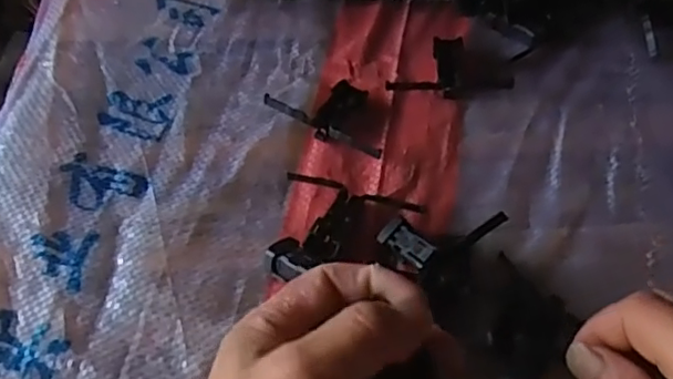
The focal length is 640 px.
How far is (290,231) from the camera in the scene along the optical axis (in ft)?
1.218

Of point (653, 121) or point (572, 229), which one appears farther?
point (653, 121)

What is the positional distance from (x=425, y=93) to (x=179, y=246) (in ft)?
0.627

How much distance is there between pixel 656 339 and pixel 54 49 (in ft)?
1.353

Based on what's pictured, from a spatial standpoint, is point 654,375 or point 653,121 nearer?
point 654,375

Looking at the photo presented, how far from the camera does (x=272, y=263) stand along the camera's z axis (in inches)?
13.49

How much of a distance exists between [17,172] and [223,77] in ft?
0.473

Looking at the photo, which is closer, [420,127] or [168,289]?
[168,289]

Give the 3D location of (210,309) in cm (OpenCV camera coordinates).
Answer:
(-6.6, 6.3, 34.0)

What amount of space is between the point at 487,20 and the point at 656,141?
0.146 meters

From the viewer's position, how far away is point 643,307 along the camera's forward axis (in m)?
0.251

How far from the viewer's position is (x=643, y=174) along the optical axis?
0.399 meters

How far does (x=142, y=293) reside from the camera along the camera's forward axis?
0.344 meters

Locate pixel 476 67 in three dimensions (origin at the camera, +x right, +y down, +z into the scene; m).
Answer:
(0.097, -0.085, 0.445)

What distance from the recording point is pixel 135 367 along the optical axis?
1.058ft

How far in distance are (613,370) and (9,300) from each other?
0.979ft

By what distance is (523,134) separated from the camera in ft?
1.364

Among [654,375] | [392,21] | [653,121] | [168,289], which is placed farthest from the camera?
[392,21]

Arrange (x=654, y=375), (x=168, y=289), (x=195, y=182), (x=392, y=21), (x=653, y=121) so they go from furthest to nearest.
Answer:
(x=392, y=21), (x=653, y=121), (x=195, y=182), (x=168, y=289), (x=654, y=375)

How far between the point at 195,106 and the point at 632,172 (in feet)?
0.928

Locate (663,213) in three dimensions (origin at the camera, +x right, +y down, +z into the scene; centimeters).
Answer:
(19.5, 1.4, 38.3)

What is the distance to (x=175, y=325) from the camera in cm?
33.5

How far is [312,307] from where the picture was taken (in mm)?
252
